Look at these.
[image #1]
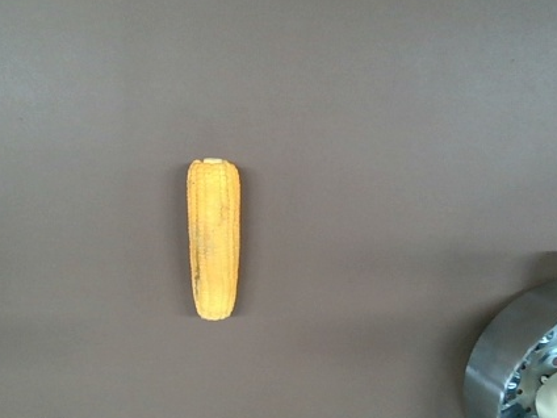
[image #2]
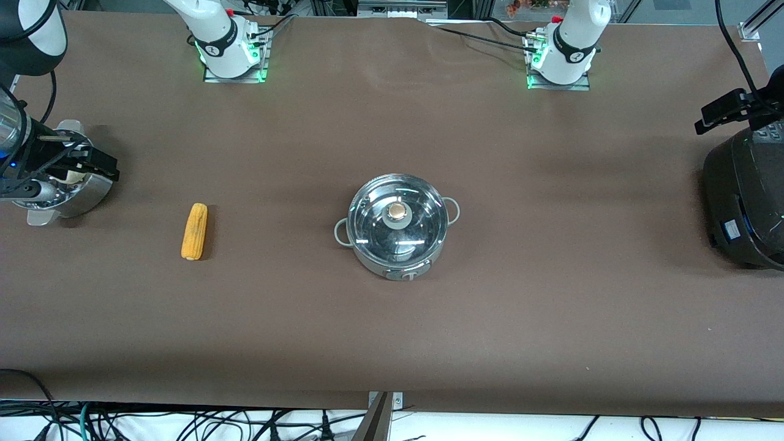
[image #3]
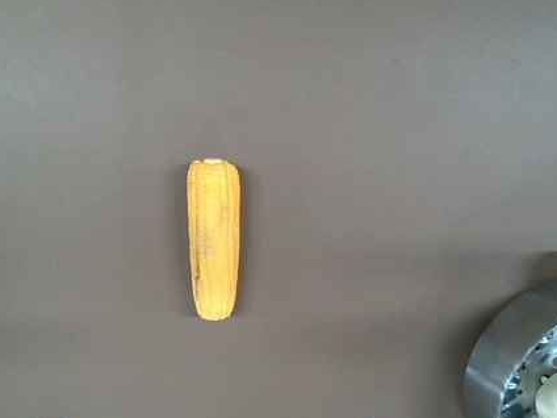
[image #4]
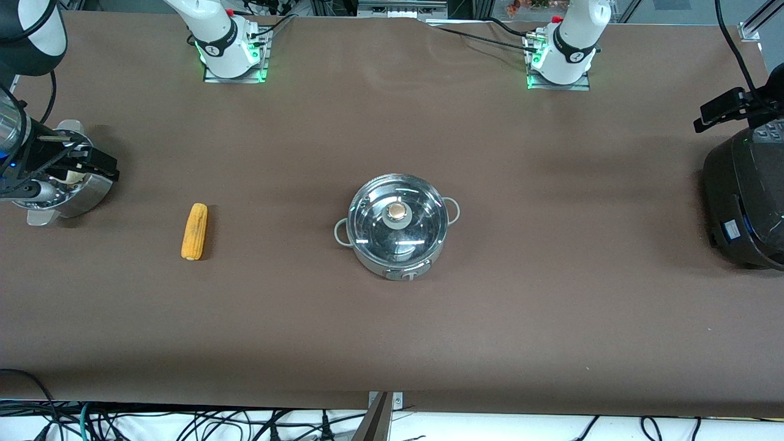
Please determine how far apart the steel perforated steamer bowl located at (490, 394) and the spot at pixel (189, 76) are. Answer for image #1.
about 42.5 cm
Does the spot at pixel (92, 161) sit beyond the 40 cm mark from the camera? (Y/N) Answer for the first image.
Y
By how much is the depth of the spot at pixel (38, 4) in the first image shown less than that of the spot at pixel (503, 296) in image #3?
7.3 cm
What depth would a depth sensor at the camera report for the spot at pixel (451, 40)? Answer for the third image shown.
about 51.1 cm
